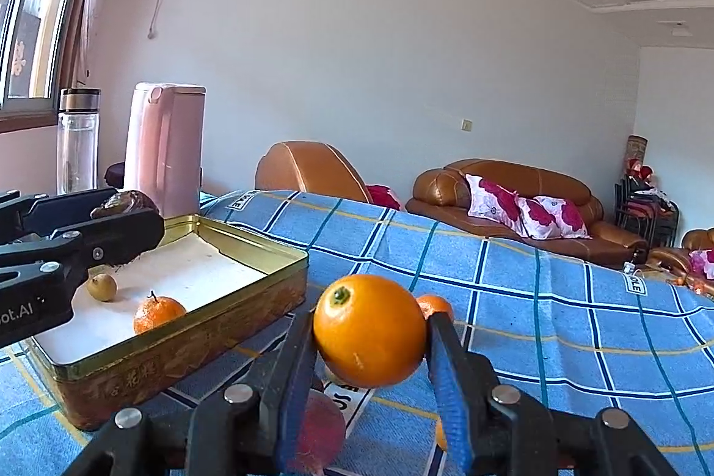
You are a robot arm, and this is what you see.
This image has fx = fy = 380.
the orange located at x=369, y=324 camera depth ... 3.9 inches
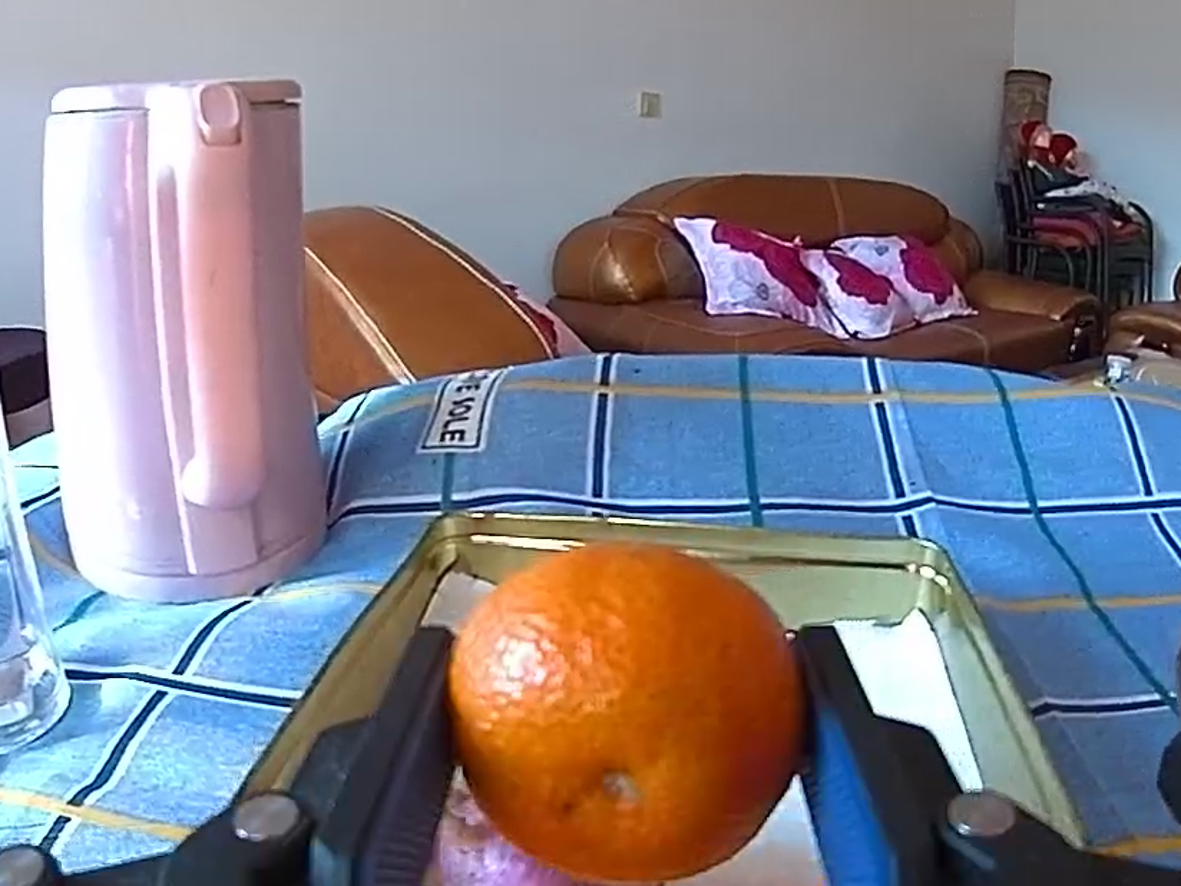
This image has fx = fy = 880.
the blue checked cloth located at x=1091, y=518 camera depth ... 16.6 inches
